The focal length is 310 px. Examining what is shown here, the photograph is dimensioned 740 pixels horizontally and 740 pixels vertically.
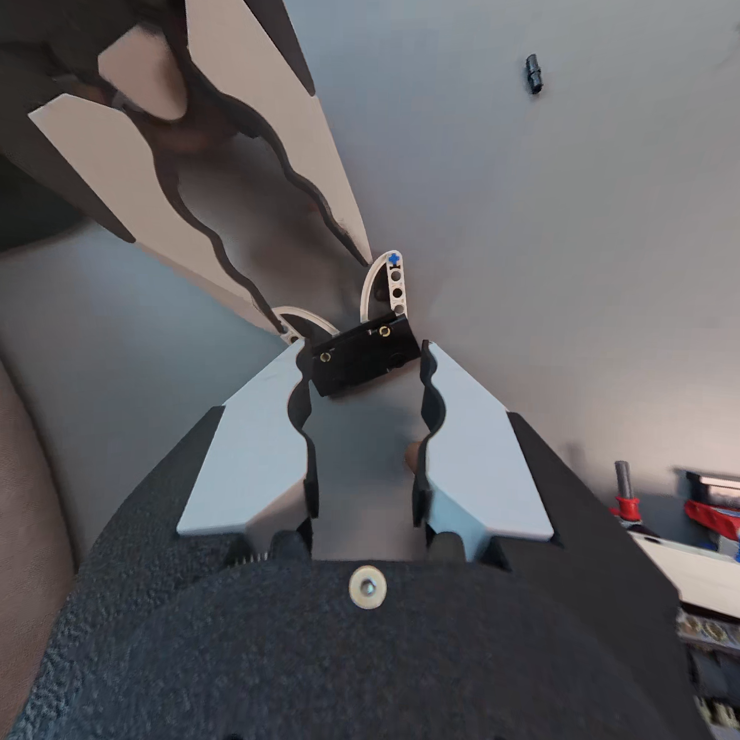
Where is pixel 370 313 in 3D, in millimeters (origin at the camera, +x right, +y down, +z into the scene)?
(1, -30, 165)

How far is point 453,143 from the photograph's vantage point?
0.16 m

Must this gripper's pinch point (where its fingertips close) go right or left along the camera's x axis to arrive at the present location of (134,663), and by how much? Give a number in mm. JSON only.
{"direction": "left", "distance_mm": 32}

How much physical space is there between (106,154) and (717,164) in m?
0.24

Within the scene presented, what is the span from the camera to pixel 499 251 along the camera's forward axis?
0.15 m

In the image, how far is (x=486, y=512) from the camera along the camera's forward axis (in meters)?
0.07

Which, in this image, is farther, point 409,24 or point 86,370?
point 86,370

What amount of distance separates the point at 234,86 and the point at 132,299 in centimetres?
14.5

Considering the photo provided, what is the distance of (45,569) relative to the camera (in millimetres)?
177

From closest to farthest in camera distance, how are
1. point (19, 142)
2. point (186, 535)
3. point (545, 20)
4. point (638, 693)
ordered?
point (638, 693), point (186, 535), point (19, 142), point (545, 20)

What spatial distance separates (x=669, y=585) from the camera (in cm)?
10.2

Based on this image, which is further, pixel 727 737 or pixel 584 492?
pixel 727 737

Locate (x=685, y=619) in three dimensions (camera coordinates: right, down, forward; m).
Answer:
(0.106, 0.084, 0.105)

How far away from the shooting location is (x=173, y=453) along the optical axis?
7.7 cm

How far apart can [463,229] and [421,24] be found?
113 millimetres

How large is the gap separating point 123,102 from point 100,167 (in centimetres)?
4.1

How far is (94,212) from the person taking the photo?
4.22 inches

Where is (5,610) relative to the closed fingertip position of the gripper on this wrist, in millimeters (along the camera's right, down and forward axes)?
(-189, 139, 8)

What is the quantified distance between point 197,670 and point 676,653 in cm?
6.8

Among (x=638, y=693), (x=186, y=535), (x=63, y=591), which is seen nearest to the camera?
(x=638, y=693)

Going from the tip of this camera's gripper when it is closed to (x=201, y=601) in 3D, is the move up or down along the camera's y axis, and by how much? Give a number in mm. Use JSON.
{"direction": "down", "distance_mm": 50}

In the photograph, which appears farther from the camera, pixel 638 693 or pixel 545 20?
pixel 545 20

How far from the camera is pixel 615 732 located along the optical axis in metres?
0.04

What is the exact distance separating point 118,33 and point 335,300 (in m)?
0.12

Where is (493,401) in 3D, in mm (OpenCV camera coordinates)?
(38, 10, 95)

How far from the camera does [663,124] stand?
0.466 feet

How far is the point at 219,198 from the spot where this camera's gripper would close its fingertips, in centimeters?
12.8
